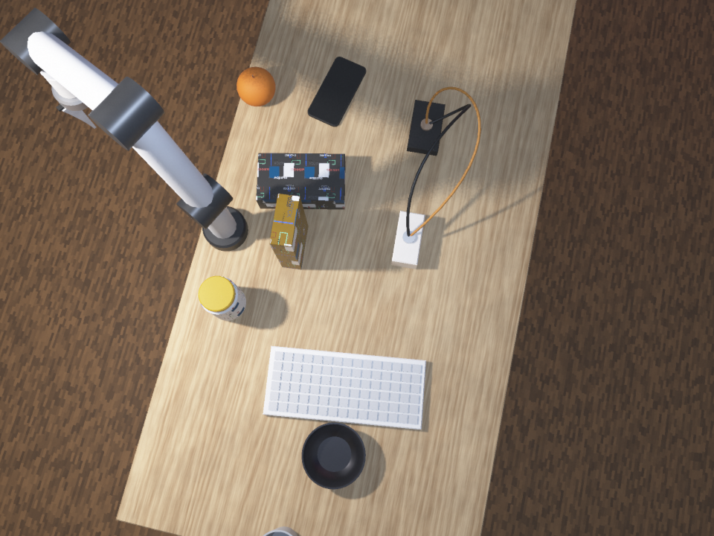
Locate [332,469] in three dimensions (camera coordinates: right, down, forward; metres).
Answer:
(-0.047, 0.377, 1.175)

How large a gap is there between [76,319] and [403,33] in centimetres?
143.9

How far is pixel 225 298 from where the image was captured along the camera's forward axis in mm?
1133

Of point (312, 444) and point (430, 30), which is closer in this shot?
point (312, 444)

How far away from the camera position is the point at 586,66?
2.294 m

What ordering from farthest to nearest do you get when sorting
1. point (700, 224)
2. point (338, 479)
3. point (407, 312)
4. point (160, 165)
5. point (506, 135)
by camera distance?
point (700, 224)
point (506, 135)
point (407, 312)
point (338, 479)
point (160, 165)

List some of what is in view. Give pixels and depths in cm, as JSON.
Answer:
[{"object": "jar", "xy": [222, 298], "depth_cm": 113.3}, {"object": "phone", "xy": [336, 91], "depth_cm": 133.4}]

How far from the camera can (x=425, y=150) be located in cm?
129.0

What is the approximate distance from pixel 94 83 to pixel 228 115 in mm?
1441

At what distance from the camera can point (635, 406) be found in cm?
203.6

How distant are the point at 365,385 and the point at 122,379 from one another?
1.173 meters

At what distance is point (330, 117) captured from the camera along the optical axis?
52.03 inches

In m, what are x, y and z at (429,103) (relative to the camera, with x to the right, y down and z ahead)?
(0.145, -0.329, 1.251)

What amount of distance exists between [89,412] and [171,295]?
17.84 inches

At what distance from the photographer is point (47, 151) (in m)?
2.225

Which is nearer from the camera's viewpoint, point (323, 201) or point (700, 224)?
point (323, 201)

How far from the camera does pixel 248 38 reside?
2319 millimetres

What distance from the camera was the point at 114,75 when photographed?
7.504 ft
